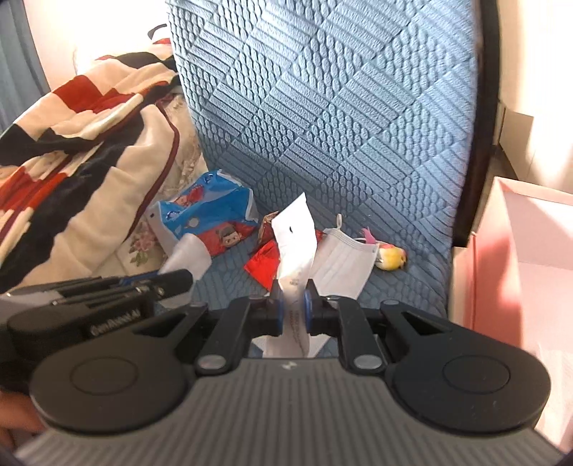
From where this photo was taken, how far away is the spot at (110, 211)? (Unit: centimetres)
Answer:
27.1 centimetres
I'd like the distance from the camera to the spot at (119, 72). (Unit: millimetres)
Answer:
451 millimetres
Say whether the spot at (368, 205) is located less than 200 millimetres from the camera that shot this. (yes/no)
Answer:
no
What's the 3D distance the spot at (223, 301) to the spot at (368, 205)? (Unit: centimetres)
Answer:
20.7 centimetres
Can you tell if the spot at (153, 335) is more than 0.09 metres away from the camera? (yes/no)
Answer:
no
